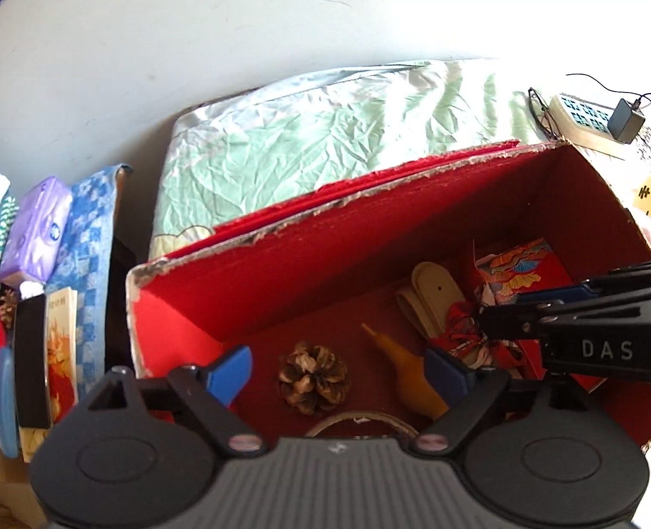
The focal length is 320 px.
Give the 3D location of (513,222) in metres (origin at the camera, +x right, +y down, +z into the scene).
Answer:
(0.167, -0.039, 0.247)

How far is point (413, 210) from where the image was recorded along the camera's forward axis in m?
0.182

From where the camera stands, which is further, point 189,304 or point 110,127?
point 110,127

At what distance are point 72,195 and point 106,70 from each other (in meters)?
0.207

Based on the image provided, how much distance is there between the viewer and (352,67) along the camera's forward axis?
1.383 feet

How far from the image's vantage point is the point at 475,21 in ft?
1.239

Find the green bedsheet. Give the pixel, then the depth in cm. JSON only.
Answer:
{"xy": [309, 117], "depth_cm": 38.3}

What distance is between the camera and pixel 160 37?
1.070 feet

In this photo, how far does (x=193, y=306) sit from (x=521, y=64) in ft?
2.215

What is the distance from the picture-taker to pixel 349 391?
22.7cm

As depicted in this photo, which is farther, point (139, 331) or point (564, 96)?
point (564, 96)

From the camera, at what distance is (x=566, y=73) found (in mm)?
453

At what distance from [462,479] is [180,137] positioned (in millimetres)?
472

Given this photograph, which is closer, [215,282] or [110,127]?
[215,282]

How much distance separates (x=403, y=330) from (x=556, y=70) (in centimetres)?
68.1

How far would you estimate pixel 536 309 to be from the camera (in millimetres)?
122

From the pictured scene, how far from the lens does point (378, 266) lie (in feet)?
0.746

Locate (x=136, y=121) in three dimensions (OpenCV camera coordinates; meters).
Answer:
(-0.326, -0.246, 0.433)
